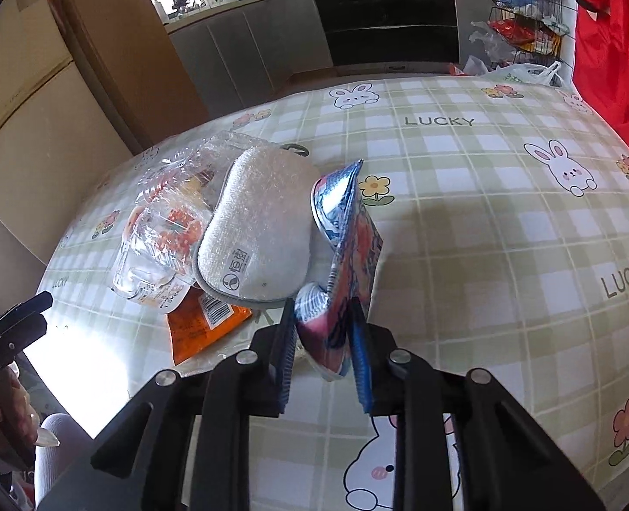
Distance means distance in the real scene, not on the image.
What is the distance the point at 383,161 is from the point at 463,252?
12.9 cm

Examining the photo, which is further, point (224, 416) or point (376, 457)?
point (376, 457)

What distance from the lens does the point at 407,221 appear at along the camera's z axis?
0.209 m

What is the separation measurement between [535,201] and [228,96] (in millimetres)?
1391

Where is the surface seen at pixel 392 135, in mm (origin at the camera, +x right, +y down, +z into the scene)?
(91, -140, 281)

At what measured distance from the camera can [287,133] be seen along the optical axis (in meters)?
0.344

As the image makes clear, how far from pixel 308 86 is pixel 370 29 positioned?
2.026 ft

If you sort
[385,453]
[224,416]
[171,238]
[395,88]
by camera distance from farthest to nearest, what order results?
[395,88] > [171,238] > [385,453] > [224,416]

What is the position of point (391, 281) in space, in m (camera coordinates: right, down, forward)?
(0.055, 0.019, 0.185)

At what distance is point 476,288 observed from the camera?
161 millimetres

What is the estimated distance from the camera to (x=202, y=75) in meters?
0.940

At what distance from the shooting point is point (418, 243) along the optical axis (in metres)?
0.195

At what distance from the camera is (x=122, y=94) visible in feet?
1.833

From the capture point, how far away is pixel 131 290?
0.784 feet

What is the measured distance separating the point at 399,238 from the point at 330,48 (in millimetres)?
1924

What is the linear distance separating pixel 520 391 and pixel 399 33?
1.950 metres

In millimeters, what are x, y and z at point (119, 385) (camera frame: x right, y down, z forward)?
(-194, 132, 189)

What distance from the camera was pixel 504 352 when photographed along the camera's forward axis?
0.432ft

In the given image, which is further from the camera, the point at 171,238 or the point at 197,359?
the point at 171,238

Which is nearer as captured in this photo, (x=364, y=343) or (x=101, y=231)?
(x=364, y=343)

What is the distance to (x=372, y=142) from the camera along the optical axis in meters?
0.281

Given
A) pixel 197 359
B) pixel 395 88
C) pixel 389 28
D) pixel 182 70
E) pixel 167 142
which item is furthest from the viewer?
pixel 389 28

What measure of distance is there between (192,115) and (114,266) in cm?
82.3
